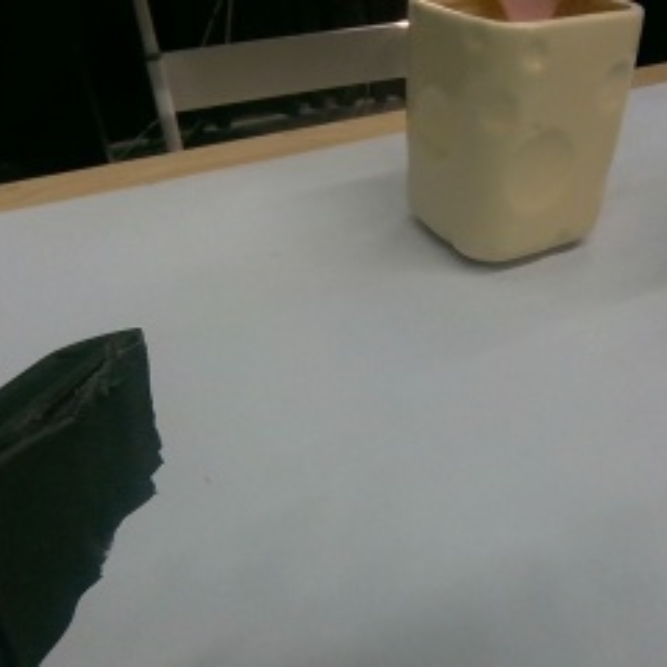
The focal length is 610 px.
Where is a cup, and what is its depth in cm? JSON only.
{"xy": [515, 84], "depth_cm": 23.9}
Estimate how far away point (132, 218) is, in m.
0.345
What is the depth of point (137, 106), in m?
1.604
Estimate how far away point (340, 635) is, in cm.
16.1
